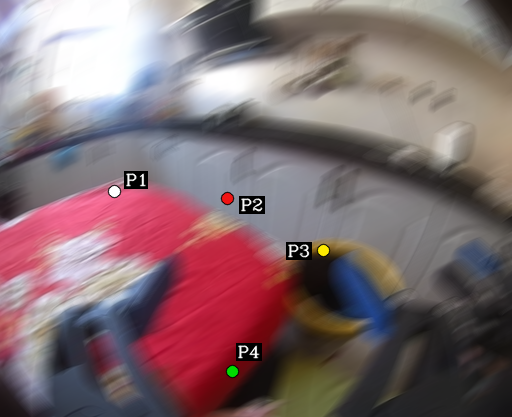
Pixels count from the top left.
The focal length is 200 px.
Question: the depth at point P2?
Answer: 102.1 cm

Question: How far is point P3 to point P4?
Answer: 38.8 cm

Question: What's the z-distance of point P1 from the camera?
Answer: 56.0 cm

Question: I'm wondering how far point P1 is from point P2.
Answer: 57.6 cm

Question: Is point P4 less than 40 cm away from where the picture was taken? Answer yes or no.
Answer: Yes

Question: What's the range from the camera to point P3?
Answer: 48.7 cm

